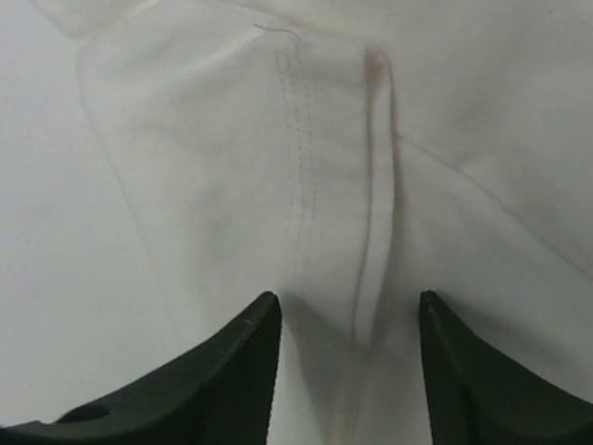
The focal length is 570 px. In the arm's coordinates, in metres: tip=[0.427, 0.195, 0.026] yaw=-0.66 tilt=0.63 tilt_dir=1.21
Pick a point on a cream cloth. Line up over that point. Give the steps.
Cream cloth: at (366, 170)
Where the gripper would land: (347, 303)
Error right in the picture ≈ 0.005 m
Error up in the picture ≈ 0.036 m
Picture right, in the arm's axes = (cos(yaw), sin(yaw)) = (cos(-0.66), sin(-0.66)) = (0.790, -0.613)
Picture up, in the arm's axes = (-sin(yaw), cos(yaw)) = (0.613, 0.790)
Move = error right · picture right + error up · picture up = 0.005 · (0.790, -0.613) + 0.036 · (0.613, 0.790) = (0.026, 0.025) m
Target = tip + move = (0.427, 0.195) + (0.026, 0.025) = (0.453, 0.220) m
Distance to move = √(0.026² + 0.025²) = 0.036 m
Lined up before the move (within 0.02 m)? 0.036 ≥ 0.02, so no
